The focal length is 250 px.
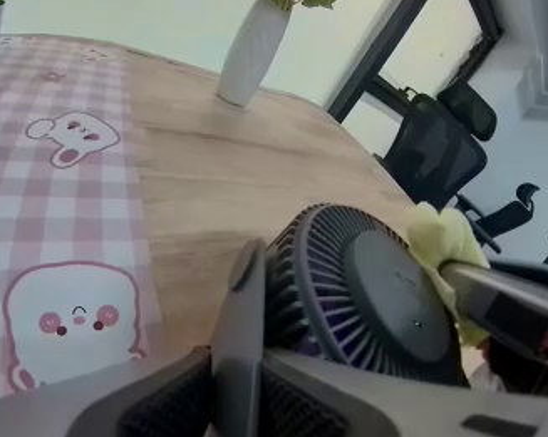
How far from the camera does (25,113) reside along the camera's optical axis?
17.1 cm

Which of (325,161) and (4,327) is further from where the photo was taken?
(325,161)

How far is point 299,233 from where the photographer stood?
13.8cm

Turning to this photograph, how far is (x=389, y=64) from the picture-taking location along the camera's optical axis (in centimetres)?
121.5

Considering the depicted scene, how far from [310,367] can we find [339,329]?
0.070ft

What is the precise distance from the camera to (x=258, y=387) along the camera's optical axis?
0.289 ft

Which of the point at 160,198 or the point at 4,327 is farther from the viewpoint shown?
the point at 160,198

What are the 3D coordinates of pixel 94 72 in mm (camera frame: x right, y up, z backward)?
(-252, 220, -281)

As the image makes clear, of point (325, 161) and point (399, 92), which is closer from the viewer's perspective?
point (325, 161)

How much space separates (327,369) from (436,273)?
11.9 centimetres

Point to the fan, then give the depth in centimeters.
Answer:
[362, 308], 11.2 centimeters

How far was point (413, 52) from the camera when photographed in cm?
120.9

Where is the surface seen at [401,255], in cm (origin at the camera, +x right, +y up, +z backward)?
(8.3, -2.3, -16.0)

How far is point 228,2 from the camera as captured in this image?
72.3 centimetres

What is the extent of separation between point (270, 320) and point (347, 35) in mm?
1315

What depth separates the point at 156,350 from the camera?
12.4cm

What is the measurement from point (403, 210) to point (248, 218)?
0.409 m

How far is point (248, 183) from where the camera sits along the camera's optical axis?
0.283 meters
